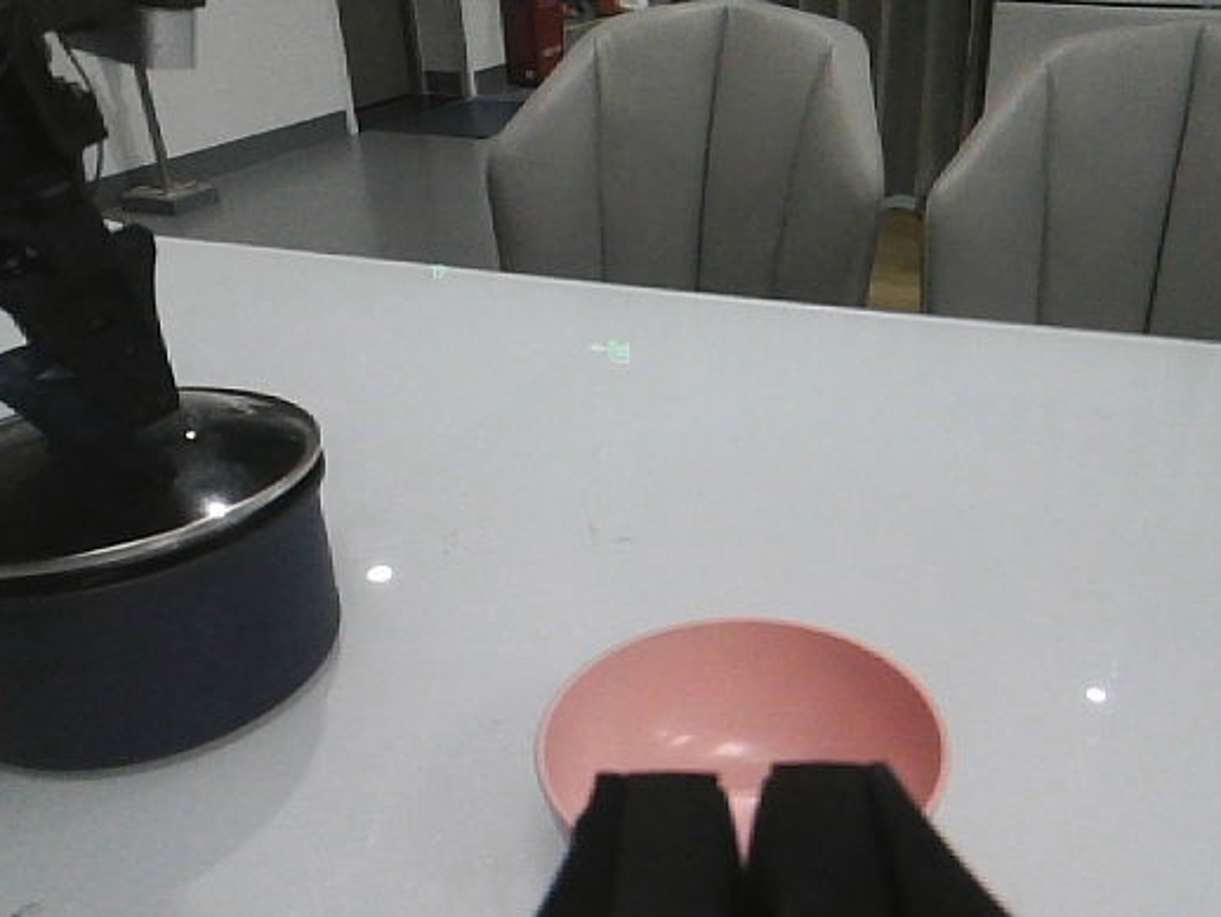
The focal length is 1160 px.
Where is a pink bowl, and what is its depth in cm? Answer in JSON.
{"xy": [715, 696], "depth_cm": 43.4}
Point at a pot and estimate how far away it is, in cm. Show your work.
Location: (154, 602)
Opposite edges: (154, 427), (154, 757)
Apparent size = 757 − 427 = 330 px
True size ≈ 12.8 cm
Depth = focal length × true size ÷ apparent size = 1160 × 12.8 ÷ 330 = 45.0 cm
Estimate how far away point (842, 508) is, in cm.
63.5
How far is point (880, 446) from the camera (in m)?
0.70
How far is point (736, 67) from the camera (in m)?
1.37
